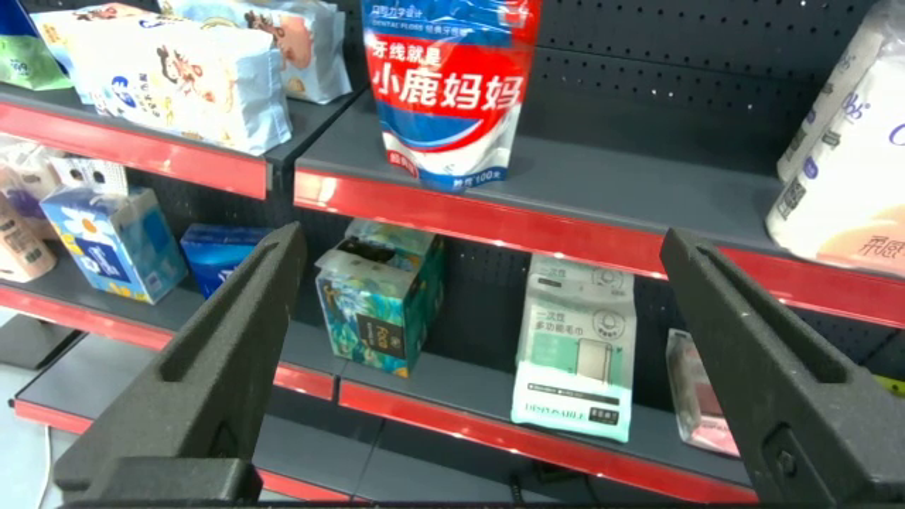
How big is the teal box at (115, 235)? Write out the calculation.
Actual size: about 19.2 cm
Opposite edges: (93, 191), (148, 301)
Size in pixels = sqrt((148 - 93)^2 + (301 - 191)^2) = 123 px
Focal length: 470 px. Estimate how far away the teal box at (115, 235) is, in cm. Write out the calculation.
Distance from the camera = focal length * actual size / size in pixels = 470 * 19.2 / 123 = 73.4 cm
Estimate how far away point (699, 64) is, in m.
0.574
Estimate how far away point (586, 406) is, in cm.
67.0
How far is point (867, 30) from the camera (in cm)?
40.1
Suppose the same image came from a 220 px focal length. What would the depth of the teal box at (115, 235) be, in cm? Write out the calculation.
Distance from the camera = focal length * actual size / size in pixels = 220 * 19.2 / 123 = 34.3 cm
